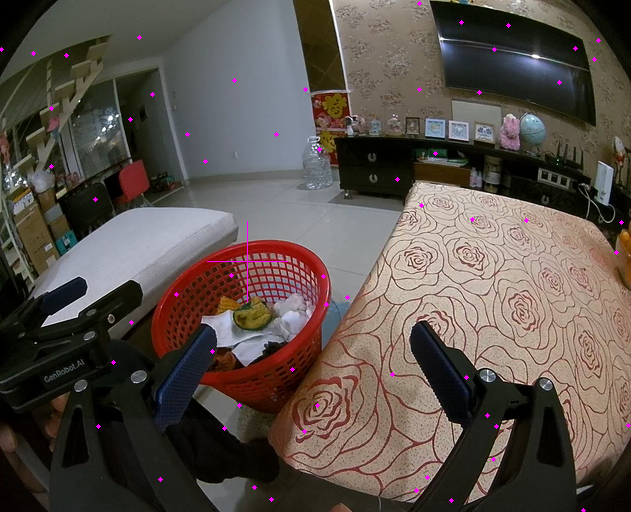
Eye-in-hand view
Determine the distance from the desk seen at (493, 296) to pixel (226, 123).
The actual distance between the desk seen at (493, 296) and pixel (226, 123) is close to 2.83 m.

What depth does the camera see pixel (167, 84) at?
Seen from the camera, pixel (167, 84) lies at a depth of 2.32 m.

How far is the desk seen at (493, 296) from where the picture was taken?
The camera sees the desk seen at (493, 296) at a depth of 0.27 m.

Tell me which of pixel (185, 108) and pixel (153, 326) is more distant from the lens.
In this photo, of pixel (185, 108) and pixel (153, 326), the more distant one is pixel (185, 108).

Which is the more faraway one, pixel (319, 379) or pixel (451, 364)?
Of pixel (319, 379) and pixel (451, 364), the more distant from the viewpoint is pixel (319, 379).

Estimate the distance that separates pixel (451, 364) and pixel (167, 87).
The vector from pixel (451, 364) to pixel (167, 87) has a length of 3.99 m.

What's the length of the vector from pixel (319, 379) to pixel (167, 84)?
distance from pixel (319, 379) to pixel (167, 84) is roughly 3.92 m

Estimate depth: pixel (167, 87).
The distance from the camera to pixel (167, 87) is 2.35 m.

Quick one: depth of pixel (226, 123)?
Judging by eye, pixel (226, 123) is 2.28 m from the camera.

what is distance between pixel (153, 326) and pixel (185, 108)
The distance separating pixel (153, 326) and pixel (185, 108) is roughly 3.37 m.

